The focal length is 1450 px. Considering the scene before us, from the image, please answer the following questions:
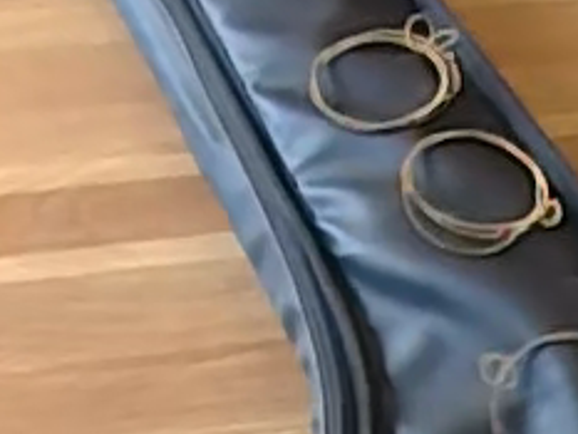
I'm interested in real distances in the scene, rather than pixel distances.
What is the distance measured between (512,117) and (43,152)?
0.846ft

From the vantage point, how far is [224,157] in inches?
26.81

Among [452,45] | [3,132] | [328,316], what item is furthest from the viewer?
[3,132]

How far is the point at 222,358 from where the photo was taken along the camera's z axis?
2.269ft

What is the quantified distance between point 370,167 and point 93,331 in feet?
0.572

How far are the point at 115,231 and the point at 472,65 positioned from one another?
0.201 m

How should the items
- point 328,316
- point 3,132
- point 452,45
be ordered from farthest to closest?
point 3,132 > point 452,45 > point 328,316

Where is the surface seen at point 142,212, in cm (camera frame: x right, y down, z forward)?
(-7.3, -0.2, 73.9)

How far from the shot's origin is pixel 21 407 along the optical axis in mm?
675

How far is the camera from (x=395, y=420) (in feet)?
1.841

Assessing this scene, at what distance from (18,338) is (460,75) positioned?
243mm

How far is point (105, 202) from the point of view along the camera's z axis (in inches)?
29.29

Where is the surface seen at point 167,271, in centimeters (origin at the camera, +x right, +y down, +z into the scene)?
(-6.0, 2.7, 72.0)

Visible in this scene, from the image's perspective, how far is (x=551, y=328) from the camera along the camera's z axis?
1.827 ft

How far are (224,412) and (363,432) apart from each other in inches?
4.58

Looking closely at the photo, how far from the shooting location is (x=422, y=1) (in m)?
0.683

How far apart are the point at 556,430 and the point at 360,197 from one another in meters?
0.133

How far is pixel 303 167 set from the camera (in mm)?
626

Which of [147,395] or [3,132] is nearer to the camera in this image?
[147,395]

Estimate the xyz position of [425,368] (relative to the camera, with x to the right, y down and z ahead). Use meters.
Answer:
(0.053, 0.059, 0.563)

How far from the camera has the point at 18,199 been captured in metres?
0.747

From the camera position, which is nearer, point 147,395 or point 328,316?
point 328,316
